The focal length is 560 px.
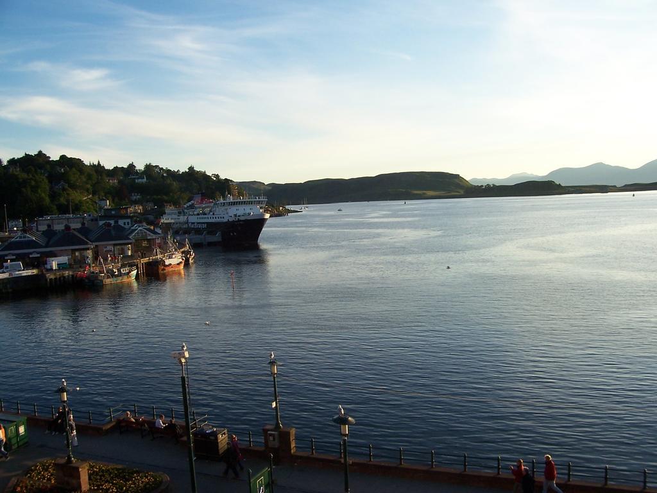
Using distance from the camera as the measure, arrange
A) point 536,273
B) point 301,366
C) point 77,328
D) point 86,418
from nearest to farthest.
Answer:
1. point 86,418
2. point 301,366
3. point 77,328
4. point 536,273

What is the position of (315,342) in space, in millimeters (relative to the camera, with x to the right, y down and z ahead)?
(-903, 6585, 38500)

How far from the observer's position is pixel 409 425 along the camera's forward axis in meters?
24.7

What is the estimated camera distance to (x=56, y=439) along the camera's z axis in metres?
19.6

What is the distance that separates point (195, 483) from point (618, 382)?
23.1 metres

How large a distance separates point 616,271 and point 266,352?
152 ft

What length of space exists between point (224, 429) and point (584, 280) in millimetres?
51739

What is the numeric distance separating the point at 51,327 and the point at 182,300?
1424 cm

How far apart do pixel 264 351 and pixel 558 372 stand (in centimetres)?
1791

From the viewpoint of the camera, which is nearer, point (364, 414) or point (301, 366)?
point (364, 414)

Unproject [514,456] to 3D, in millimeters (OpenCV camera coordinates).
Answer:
(7197, 8089, 21656)

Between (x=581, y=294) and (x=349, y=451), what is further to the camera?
(x=581, y=294)

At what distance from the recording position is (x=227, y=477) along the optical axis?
16031 mm

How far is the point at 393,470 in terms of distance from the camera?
1595 centimetres

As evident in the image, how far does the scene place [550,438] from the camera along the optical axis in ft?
75.7

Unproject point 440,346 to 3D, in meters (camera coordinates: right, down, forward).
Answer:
(7.21, 6.42, 36.09)

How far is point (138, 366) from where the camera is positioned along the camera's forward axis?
114ft

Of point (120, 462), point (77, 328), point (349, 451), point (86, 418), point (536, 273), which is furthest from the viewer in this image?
point (536, 273)

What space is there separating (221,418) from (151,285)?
50.0m

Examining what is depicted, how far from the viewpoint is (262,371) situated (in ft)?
108

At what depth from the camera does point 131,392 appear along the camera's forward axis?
30109 millimetres

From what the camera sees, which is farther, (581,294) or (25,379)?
(581,294)

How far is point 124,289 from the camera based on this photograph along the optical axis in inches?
2746
